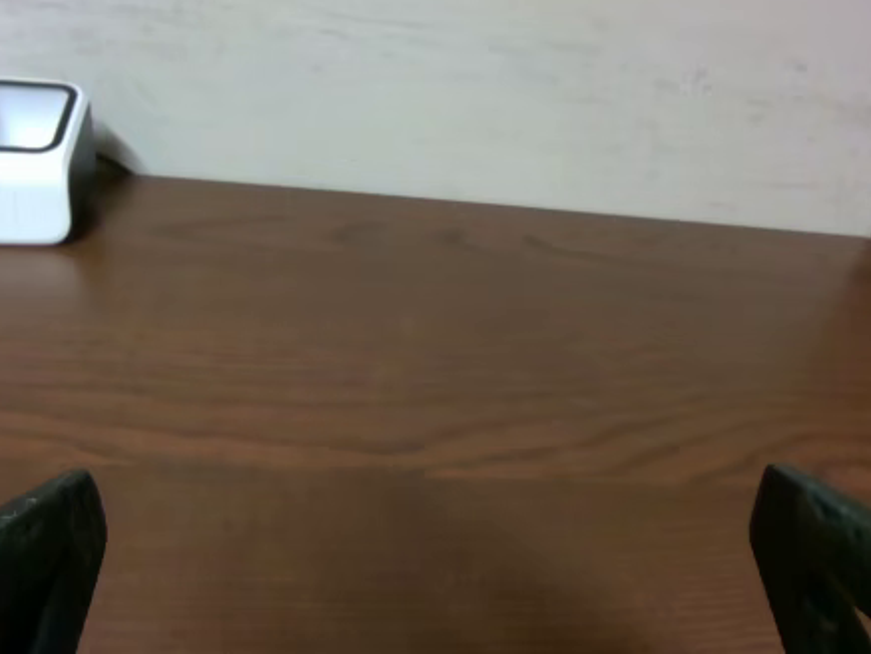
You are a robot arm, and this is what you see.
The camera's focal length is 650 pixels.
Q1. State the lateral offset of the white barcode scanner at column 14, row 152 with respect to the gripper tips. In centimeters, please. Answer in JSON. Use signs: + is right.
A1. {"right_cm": -27.0}

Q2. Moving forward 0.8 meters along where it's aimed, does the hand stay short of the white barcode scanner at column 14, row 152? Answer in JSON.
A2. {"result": false}

